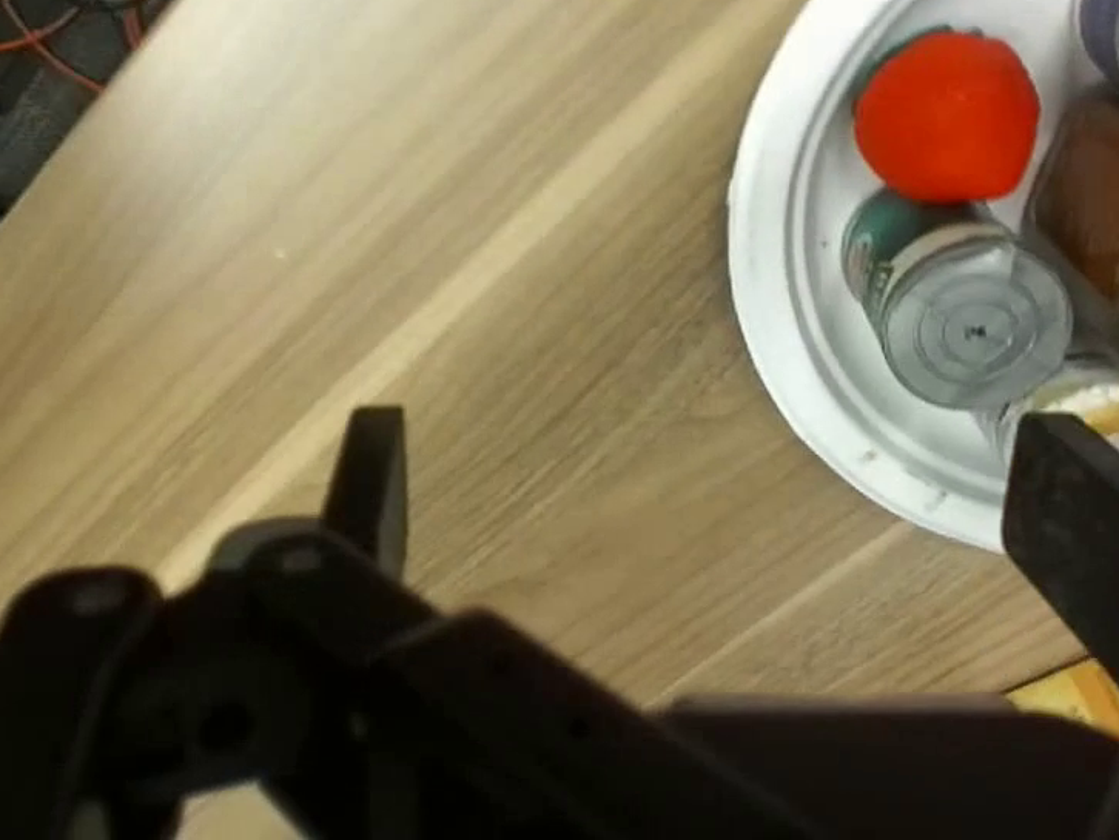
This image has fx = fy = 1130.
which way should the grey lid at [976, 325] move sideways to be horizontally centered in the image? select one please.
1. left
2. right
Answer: 1.
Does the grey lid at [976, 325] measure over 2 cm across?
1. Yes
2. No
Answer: 1.
